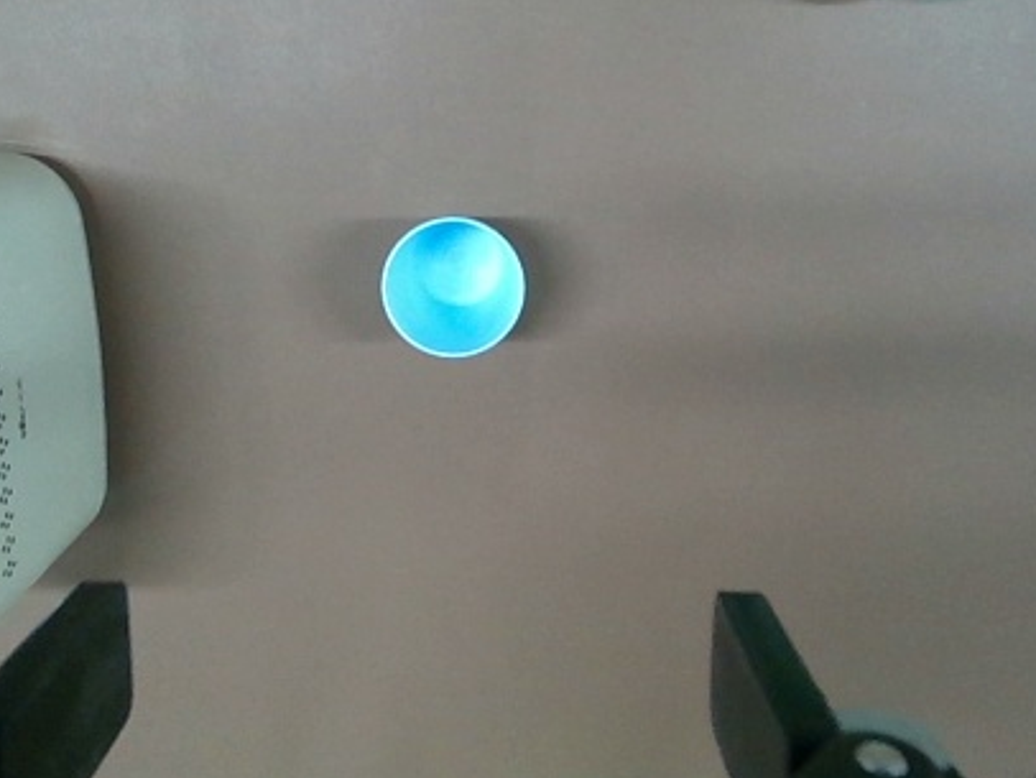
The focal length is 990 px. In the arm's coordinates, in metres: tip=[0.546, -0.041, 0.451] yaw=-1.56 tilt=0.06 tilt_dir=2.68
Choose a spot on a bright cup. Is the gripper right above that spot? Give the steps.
Bright cup: pixel (452, 279)
Going straight down, the gripper lands at: (488, 271)
Error right in the picture ≈ -0.022 m
Error up in the picture ≈ -0.005 m
Picture right, in the arm's axes = (cos(yaw), sin(yaw)) = (cos(-1.56), sin(-1.56)) = (0.011, -1.000)
Picture up, in the arm's axes = (-sin(yaw), cos(yaw)) = (1.000, 0.011)
Move = error right * picture right + error up * picture up = -0.022 * (0.011, -1.000) + (-0.005) * (1.000, 0.011) = (-0.005, 0.022) m
Target = tip + move = (0.546, -0.041) + (-0.005, 0.022) = (0.541, -0.019) m
Distance to move = sqrt((-0.005)^2 + 0.022^2) = 0.023 m
Lined up (within 0.02 m)? 0.023 >= 0.02, so no
